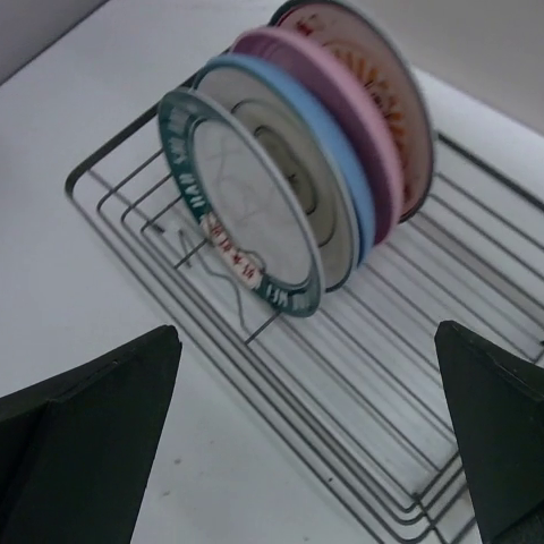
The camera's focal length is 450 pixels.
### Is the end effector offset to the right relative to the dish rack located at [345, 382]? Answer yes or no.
No.

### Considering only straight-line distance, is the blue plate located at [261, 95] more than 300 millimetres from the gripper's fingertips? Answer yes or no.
No.

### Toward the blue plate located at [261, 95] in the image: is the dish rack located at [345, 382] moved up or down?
Up.

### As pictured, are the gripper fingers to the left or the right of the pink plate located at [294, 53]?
Right.

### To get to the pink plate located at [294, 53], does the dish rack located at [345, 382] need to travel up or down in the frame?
Up.

